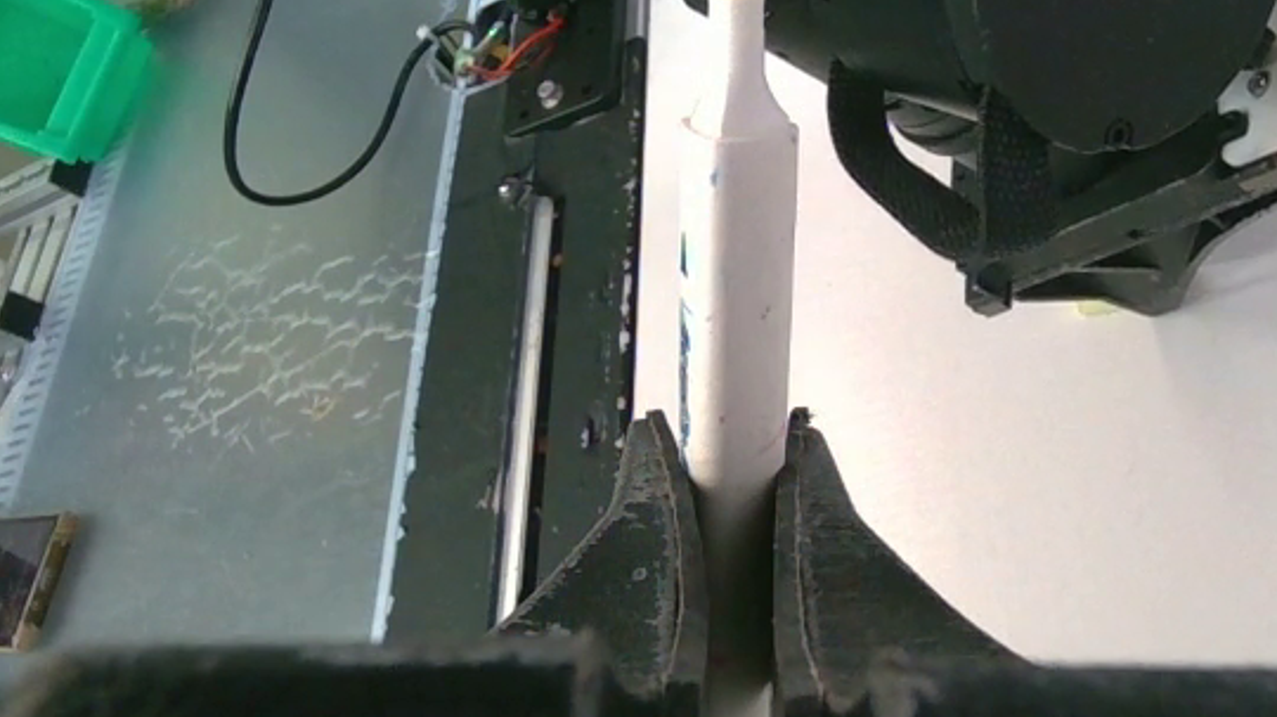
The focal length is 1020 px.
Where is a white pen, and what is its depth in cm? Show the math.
Position in the image: (736, 164)
Endpoints: (682, 363), (788, 365)
Size in the image = √((788 - 682)² + (365 - 363)²) = 106 px
True size ≈ 1.1 cm
Depth = focal length × true size / size in the image = 1020 × 1.1 / 106 = 10.6 cm
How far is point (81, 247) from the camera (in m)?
0.729
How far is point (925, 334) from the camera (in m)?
0.381
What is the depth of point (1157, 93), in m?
0.166
